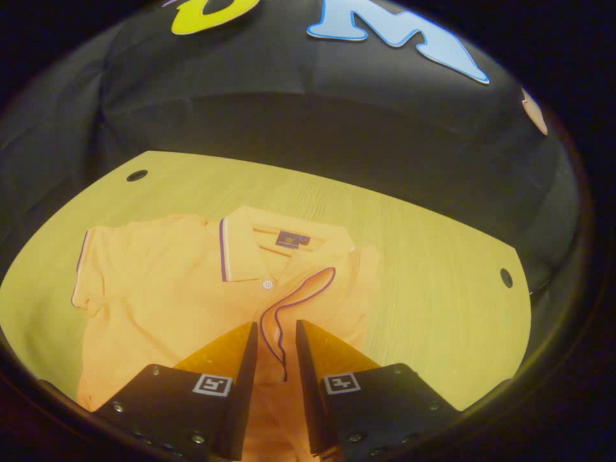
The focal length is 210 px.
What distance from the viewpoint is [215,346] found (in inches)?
3.92

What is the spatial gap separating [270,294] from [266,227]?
0.122 m

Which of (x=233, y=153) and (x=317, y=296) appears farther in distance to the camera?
(x=233, y=153)

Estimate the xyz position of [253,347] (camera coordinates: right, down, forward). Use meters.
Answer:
(-0.031, 0.083, 0.107)

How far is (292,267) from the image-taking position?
0.231 m

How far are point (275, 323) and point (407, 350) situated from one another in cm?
15.9

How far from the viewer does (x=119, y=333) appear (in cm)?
12.9

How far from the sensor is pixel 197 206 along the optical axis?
327mm

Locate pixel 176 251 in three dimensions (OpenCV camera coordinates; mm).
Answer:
(-167, 29, 223)

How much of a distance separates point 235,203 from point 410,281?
0.319 metres

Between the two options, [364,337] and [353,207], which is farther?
[353,207]

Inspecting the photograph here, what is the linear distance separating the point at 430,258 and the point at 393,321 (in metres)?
0.160

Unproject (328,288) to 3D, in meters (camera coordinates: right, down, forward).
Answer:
(0.024, 0.071, 0.218)

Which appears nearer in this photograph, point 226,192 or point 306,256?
point 306,256

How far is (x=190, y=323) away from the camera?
0.163 meters

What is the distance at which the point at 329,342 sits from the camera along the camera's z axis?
11.6 centimetres

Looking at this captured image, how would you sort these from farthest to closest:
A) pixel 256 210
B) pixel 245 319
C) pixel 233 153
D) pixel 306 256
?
pixel 233 153
pixel 256 210
pixel 306 256
pixel 245 319

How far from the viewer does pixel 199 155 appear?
487mm

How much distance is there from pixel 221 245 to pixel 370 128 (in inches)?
14.65

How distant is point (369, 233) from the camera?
0.330 m

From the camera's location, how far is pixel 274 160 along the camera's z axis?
0.456 m

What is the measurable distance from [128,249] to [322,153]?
429mm

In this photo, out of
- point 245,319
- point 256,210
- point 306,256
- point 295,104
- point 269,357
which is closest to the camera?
point 269,357
